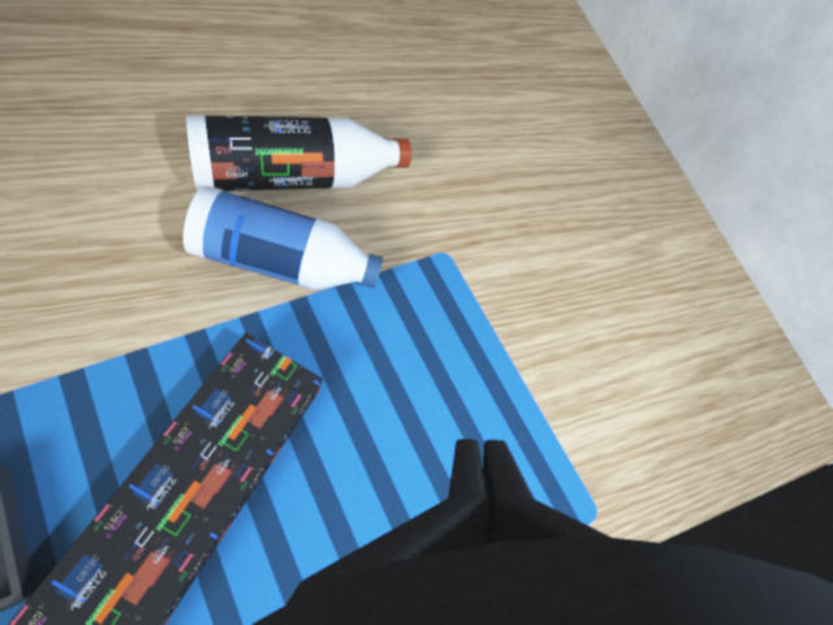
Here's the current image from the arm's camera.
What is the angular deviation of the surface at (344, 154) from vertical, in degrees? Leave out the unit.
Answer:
46
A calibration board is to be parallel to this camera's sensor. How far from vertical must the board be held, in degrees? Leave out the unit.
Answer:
60
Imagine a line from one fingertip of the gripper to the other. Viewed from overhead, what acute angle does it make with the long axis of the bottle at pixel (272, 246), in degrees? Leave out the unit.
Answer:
8
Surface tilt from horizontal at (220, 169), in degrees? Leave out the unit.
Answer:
66
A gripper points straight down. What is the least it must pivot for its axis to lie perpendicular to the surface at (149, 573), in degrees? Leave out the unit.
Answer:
0
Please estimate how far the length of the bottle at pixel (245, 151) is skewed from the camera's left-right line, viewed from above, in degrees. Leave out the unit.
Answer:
15
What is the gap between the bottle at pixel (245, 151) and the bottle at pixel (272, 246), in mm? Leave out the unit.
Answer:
9
